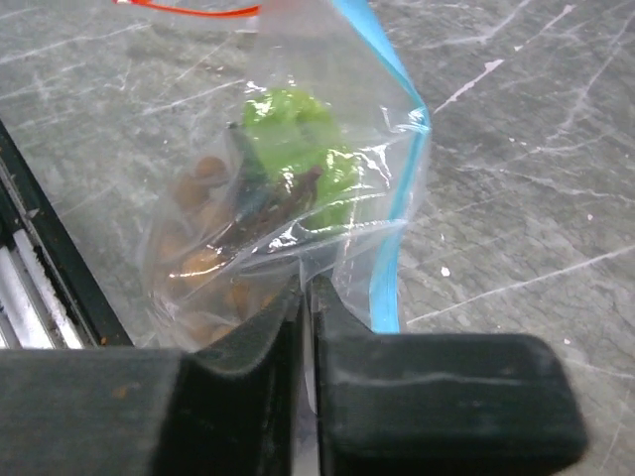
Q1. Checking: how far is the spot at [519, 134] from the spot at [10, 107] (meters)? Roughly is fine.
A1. ~0.52 m

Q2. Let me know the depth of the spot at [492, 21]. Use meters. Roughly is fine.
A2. I'd say 0.41 m.

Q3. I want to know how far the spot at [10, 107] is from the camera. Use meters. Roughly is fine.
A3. Estimated at 0.41 m.

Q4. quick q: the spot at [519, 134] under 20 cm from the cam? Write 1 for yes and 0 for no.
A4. 0

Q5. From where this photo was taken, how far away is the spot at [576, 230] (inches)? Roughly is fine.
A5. Looks like 12 in.

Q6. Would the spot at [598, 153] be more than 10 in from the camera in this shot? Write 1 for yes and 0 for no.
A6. 1

